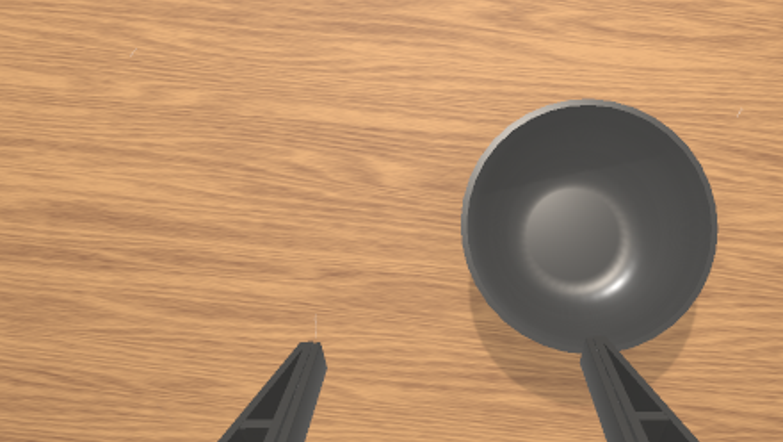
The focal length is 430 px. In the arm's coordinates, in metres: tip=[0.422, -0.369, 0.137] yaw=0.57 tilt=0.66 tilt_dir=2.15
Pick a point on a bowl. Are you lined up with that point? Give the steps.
Bowl: at (589, 225)
Spot straight below the gripper: (454, 328)
Offset right in the picture: about 0.074 m
Offset up in the picture: about 0.055 m
Picture right, in the arm's axes = (cos(yaw), sin(yaw)) = (cos(0.57), sin(0.57)) = (0.842, 0.540)
Picture up, in the arm's axes = (-sin(yaw), cos(yaw)) = (-0.540, 0.842)
Move = offset right * picture right + offset up * picture up = 0.074 * (0.842, 0.540) + 0.055 * (-0.540, 0.842) = (0.033, 0.086) m
Target = tip + move = (0.422, -0.369) + (0.033, 0.086) = (0.455, -0.283) m
Distance to move = sqrt(0.033^2 + 0.086^2) = 0.092 m
Lined up (within 0.02 m)? 0.092 >= 0.02, so no
